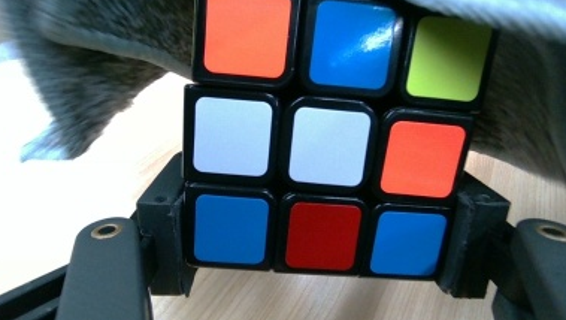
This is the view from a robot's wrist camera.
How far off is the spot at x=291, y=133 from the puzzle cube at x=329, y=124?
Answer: 0.3 in
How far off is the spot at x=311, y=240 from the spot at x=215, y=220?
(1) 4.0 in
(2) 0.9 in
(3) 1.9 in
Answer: (2) 0.9 in
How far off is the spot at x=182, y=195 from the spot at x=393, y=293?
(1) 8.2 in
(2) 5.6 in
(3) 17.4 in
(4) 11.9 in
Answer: (2) 5.6 in
